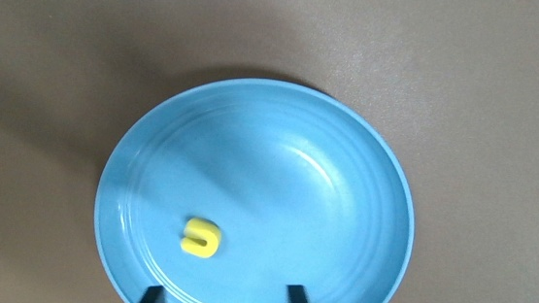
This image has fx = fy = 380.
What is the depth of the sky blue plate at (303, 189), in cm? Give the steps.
Physical size ≈ 19.4 cm
Edges: (110, 276), (397, 160)
Size in the image = √((397 - 110)² + (276 - 160)²) = 310 px
Depth = focal length · physical size / size in the image = 380 · 19.4 / 310 = 23.8 cm
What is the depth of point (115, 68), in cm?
22.6
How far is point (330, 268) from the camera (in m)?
0.255
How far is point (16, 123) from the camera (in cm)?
24.0
